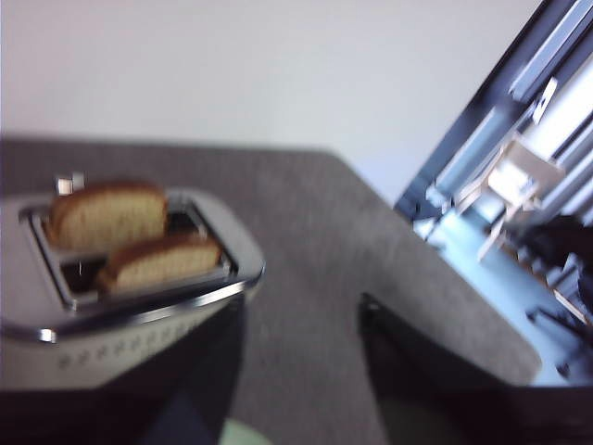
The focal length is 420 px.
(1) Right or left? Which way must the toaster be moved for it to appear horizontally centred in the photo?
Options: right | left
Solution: right
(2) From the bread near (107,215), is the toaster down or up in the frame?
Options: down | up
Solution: down
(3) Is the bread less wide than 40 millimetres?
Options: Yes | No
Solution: No
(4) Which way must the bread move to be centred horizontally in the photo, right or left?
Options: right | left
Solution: right
